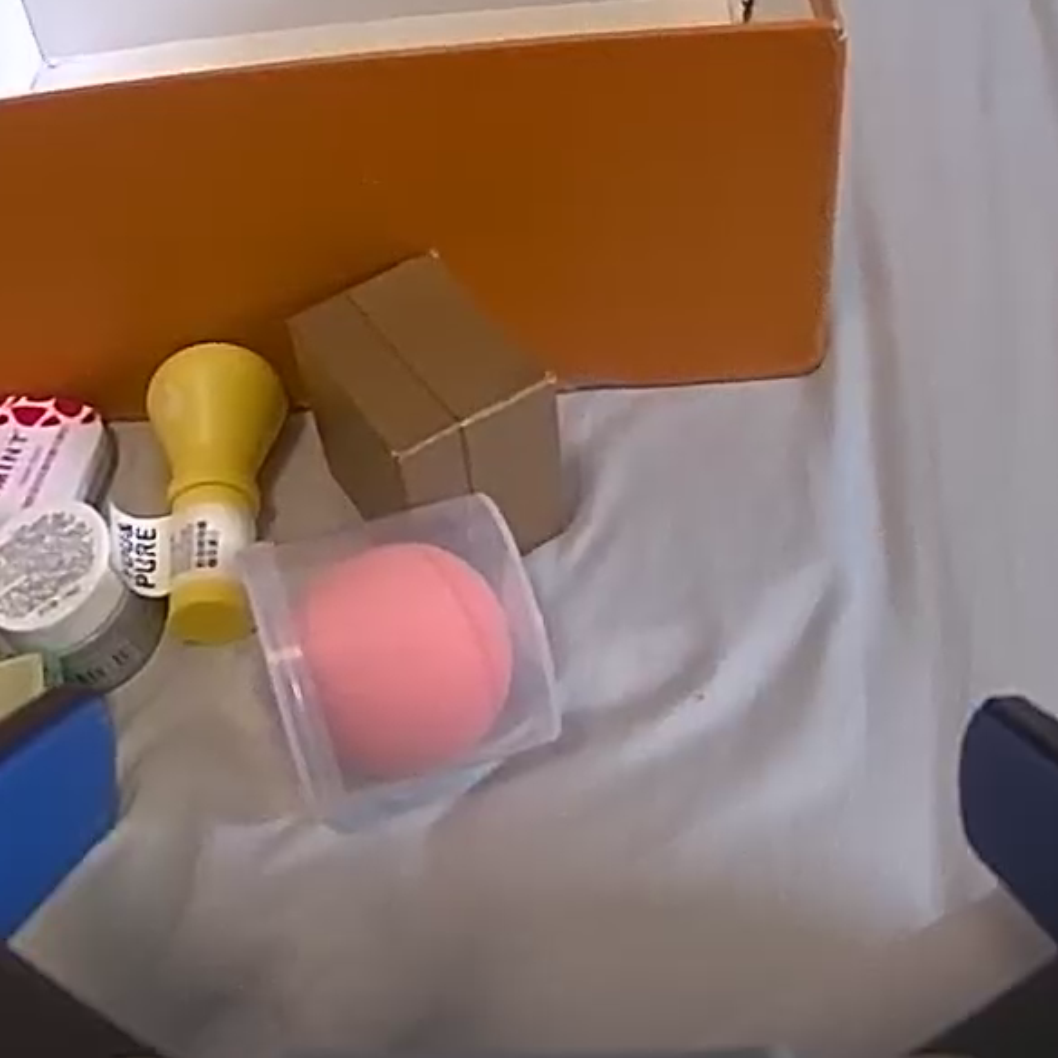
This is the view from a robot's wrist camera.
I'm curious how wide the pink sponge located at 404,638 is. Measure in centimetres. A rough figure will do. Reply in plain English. Close to 4 centimeters.
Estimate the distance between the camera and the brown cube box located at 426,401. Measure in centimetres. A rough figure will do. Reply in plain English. I'd say 31 centimeters.
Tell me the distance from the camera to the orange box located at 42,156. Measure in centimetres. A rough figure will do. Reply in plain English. Roughly 32 centimeters.
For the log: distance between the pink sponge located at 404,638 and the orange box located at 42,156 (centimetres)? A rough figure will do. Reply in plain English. That's roughly 15 centimeters.
